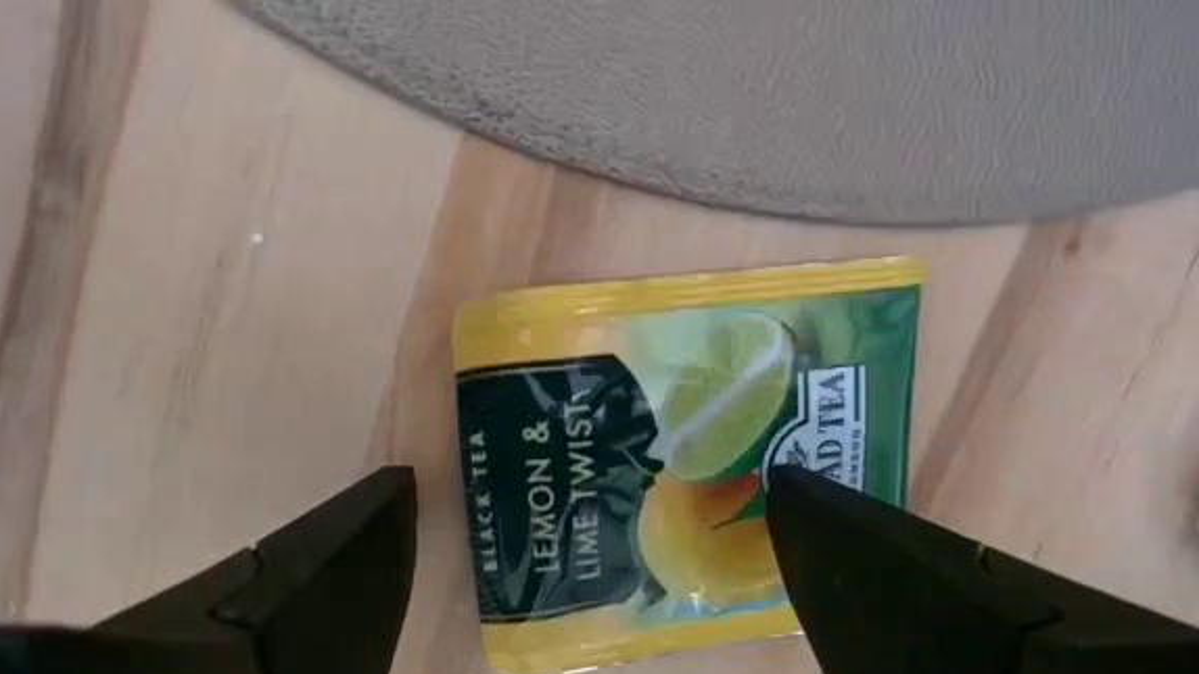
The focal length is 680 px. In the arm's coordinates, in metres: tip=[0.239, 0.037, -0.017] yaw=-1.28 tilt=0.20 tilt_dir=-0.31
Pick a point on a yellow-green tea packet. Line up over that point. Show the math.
Yellow-green tea packet: at (675, 460)
Where the gripper would land: (598, 499)
Offset right in the image ≈ 0.010 m
Offset up in the image ≈ 0.009 m
Image right, in the arm's axes = (cos(yaw), sin(yaw)) = (cos(-1.28), sin(-1.28)) = (0.287, -0.958)
Image up, in the arm's axes = (-sin(yaw), cos(yaw)) = (0.958, 0.287)
Move = offset right · image right + offset up · image up = 0.010 · (0.287, -0.958) + 0.009 · (0.958, 0.287) = (0.011, -0.007) m
Goal = tip + move = (0.239, 0.037) + (0.011, -0.007) = (0.250, 0.030) m
Length of the move = √(0.011² + (-0.007)²) = 0.013 m
Lined up to begin with (within 0.02 m)? 0.013 < 0.02, so yes
